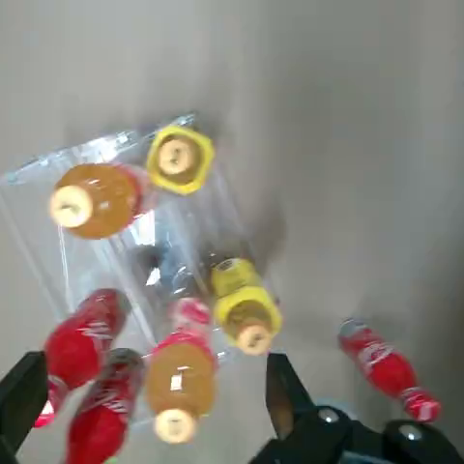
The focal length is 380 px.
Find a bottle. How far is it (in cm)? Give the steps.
Location: (383, 364)
Endpoints: (374, 385), (403, 356)
Apparent size = sqrt((403 - 374)^2 + (385 - 356)^2) = 41 px
True size ≈ 5.0 cm
Depth = focal length * true size / apparent size = 380 * 5.0 / 41 = 46.3 cm
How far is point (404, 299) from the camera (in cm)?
54.8
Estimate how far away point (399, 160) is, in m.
0.52
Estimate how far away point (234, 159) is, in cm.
53.4
